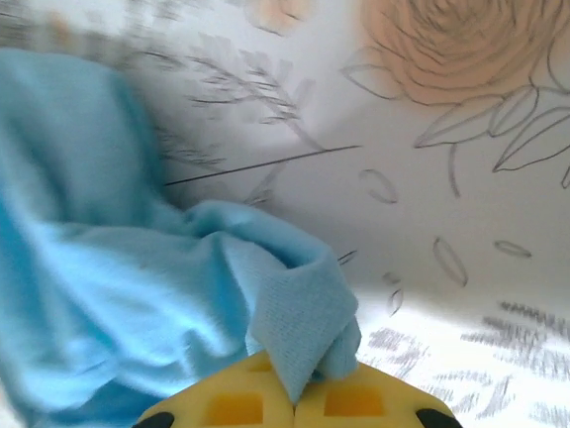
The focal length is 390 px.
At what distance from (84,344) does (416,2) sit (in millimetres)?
130

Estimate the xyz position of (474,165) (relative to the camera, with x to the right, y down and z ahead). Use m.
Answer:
(0.041, -0.010, 0.082)

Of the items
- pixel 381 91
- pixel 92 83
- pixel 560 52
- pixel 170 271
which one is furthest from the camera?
pixel 92 83

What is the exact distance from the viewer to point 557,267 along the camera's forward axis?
0.078 meters

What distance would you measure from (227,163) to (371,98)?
52 millimetres

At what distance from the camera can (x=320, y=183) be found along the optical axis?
0.106 metres

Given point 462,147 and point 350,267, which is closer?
point 462,147

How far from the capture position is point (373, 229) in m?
0.100

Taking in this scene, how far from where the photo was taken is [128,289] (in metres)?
0.111

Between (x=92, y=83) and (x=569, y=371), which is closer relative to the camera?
(x=569, y=371)

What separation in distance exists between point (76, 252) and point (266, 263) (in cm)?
5.8

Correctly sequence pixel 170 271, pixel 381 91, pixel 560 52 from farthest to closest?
1. pixel 170 271
2. pixel 381 91
3. pixel 560 52

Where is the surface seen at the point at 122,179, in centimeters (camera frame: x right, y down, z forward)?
(-5.4, -1.1, 12.8)

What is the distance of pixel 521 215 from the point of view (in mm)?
80

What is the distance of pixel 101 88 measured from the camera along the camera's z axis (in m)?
0.131

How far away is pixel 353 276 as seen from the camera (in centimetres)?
10.8

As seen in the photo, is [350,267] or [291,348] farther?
[350,267]

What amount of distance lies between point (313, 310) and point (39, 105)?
0.115m

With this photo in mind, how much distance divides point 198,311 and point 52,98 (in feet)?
0.284

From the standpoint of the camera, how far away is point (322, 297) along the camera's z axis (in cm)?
8.0

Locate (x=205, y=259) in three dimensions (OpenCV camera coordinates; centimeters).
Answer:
(-2.3, 1.3, 11.2)

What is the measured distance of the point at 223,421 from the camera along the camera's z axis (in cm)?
7.1

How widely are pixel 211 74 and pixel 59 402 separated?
117mm
